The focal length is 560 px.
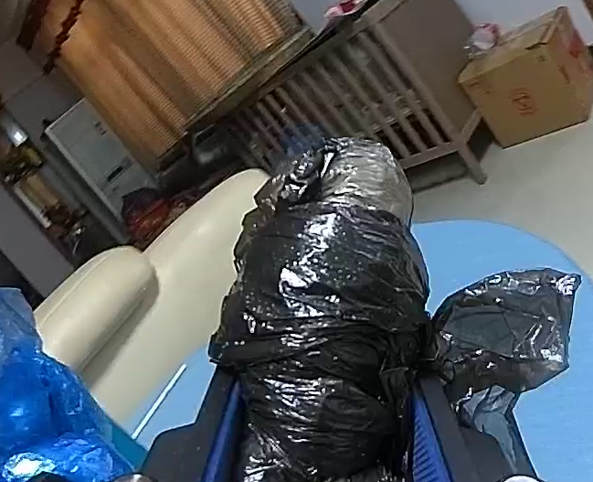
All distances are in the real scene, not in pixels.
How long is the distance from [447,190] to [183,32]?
6.941 feet

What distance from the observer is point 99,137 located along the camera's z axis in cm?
459.6

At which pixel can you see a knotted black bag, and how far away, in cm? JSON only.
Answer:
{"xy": [323, 393], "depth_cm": 9.2}

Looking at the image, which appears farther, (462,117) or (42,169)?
(42,169)

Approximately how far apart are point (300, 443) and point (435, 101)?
2177 millimetres

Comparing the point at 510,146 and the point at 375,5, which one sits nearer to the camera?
the point at 375,5

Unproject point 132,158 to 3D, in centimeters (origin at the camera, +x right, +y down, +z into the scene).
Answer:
(-143.9, -71.3, 473.4)

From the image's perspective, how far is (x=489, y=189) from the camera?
6.908 ft

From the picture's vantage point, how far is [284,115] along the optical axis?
2.614 metres

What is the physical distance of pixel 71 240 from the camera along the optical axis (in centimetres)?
465.1

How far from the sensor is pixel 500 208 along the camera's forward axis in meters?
1.955

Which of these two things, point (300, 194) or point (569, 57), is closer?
point (300, 194)

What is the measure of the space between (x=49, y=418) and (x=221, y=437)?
0.126 metres

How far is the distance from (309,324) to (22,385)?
0.133m

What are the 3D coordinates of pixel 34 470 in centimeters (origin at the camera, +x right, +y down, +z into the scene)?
(-9.1, 7.9, 16.7)

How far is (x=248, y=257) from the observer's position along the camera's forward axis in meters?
0.118

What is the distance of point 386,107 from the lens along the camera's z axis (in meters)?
2.256

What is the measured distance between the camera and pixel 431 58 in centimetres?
215.6
